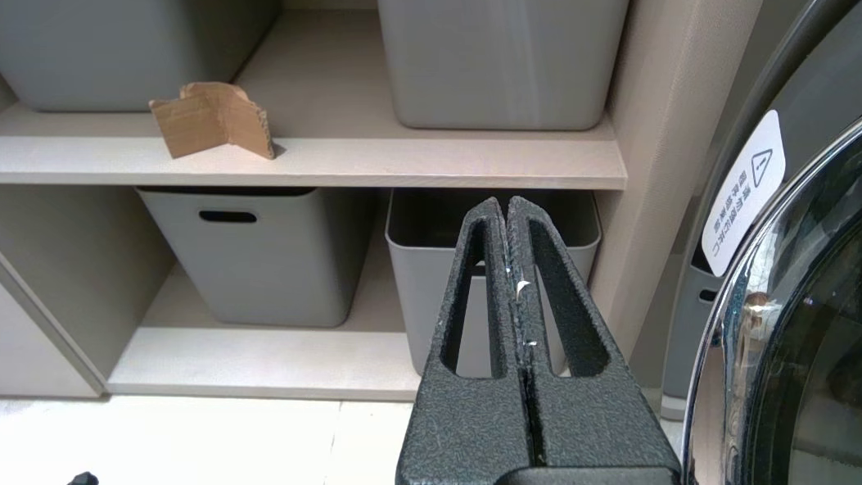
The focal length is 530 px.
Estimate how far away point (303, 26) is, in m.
0.763
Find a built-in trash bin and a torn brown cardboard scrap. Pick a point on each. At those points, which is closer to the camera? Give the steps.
Built-in trash bin: pixel (268, 242), depth ≈ 72.3 cm
Torn brown cardboard scrap: pixel (206, 120), depth ≈ 54.2 cm
Compare the depths: 54.2 < 72.3
Closer to the camera: torn brown cardboard scrap
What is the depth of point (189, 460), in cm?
75.1
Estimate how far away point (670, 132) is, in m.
0.424
